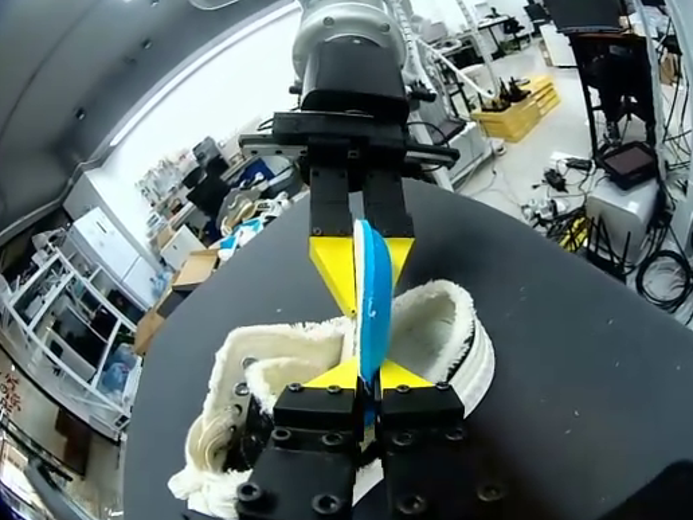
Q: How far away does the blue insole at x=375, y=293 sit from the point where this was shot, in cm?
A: Somewhere near 10.0 cm.
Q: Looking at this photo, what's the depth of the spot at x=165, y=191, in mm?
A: That's 3987 mm.
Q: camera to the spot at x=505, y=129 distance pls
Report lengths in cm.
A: I'd estimate 164.3 cm.
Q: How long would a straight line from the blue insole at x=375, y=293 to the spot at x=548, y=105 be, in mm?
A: roughly 2702 mm
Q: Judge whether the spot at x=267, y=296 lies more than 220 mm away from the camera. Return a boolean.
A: True
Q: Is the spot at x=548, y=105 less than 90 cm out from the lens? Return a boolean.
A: False
